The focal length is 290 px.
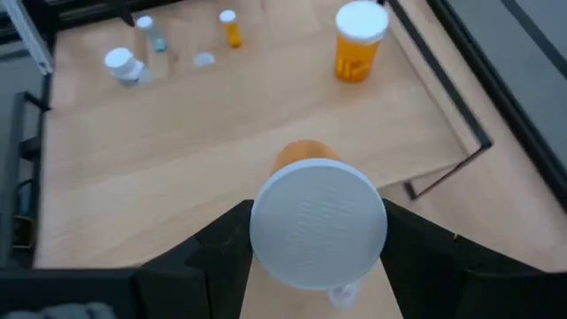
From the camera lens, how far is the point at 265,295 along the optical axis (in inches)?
14.15

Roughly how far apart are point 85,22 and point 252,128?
53.6 cm

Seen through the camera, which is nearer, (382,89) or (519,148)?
(382,89)

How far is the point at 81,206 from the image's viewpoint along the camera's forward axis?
0.878 ft

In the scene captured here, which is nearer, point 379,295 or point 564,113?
point 379,295

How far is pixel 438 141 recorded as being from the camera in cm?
26.4

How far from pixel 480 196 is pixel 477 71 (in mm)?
207

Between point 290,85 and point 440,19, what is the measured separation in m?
0.38

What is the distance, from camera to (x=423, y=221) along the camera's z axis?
0.08 m

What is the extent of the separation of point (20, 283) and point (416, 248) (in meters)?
0.08

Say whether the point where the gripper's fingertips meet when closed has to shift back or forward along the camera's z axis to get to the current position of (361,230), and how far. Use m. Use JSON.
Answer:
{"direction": "back", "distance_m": 0.023}

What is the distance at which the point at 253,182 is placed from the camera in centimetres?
26.3

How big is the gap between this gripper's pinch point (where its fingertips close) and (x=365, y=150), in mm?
173

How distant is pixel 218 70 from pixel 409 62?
20.6 centimetres

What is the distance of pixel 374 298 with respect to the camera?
34.7 cm

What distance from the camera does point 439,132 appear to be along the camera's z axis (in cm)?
26.7

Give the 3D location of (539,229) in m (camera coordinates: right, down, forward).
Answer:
(0.326, 0.088, 0.362)

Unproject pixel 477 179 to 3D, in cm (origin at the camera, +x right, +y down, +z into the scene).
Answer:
(26.8, 2.6, 39.4)

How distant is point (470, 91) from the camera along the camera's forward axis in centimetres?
44.5

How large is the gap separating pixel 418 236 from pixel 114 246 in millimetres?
261

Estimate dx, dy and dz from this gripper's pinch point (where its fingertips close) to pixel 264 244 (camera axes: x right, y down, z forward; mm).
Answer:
(-16, 7, -21)

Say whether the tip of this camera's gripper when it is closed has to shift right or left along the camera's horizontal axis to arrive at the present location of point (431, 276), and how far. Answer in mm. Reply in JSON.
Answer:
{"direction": "right", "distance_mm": 25}

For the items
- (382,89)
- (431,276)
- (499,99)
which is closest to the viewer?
(431,276)

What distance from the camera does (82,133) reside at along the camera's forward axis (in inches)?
11.80

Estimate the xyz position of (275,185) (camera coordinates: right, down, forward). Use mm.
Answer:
(-2, 8, 86)

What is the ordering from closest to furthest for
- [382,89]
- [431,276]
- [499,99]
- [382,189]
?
1. [431,276]
2. [382,189]
3. [382,89]
4. [499,99]

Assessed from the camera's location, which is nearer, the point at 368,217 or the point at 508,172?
the point at 368,217
